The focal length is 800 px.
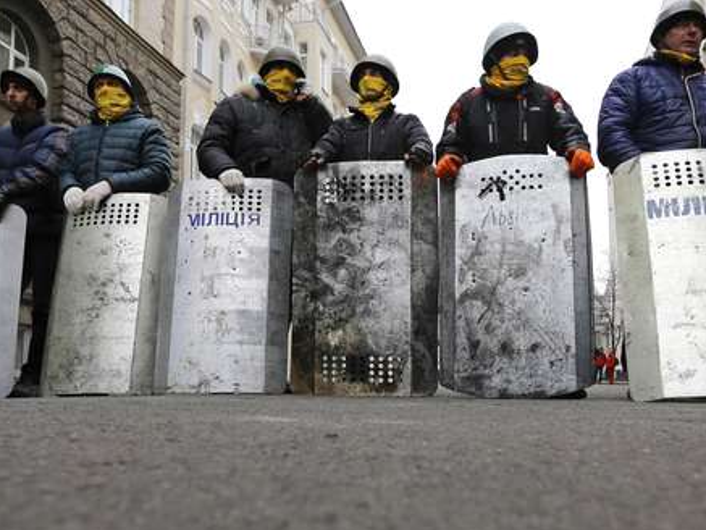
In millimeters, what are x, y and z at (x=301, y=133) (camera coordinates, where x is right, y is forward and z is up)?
(-328, 5126, 829)

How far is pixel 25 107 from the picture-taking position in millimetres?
4917

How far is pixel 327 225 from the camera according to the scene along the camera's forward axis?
4.45m

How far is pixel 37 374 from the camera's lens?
14.5ft

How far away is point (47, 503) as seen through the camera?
0.96m

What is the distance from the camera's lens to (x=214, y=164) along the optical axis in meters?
4.75

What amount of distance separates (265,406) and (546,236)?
5.88 feet

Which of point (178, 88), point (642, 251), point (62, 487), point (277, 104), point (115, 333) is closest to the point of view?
point (62, 487)

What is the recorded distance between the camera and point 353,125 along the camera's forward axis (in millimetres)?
4853

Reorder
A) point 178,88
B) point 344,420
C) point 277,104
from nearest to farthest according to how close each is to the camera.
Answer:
point 344,420
point 277,104
point 178,88

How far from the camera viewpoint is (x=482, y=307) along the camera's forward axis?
394cm

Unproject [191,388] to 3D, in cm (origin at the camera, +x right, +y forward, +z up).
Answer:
(-86, 422, -66)

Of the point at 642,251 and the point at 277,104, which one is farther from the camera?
the point at 277,104

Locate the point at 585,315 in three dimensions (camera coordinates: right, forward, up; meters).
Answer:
(1.14, 3.92, -0.25)

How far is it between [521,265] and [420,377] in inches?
31.6

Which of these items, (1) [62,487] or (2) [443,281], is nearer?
(1) [62,487]

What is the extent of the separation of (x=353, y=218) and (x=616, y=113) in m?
1.46

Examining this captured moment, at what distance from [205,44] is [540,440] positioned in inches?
704

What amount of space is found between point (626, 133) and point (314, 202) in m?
1.69

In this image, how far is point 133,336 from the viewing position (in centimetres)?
434

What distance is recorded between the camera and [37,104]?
4978 mm

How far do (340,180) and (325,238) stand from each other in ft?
1.10

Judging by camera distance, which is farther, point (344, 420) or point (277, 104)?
point (277, 104)
